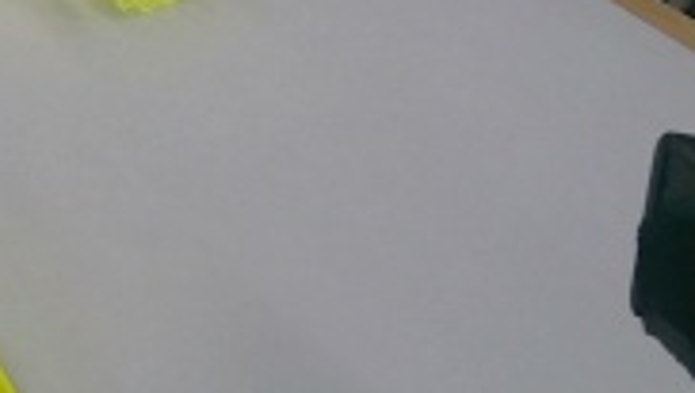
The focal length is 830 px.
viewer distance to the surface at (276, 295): 21.6cm
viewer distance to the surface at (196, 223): 22.3cm
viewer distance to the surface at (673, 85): 39.7cm
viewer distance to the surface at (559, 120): 33.5cm
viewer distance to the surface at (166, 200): 22.4cm
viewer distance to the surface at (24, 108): 22.8cm
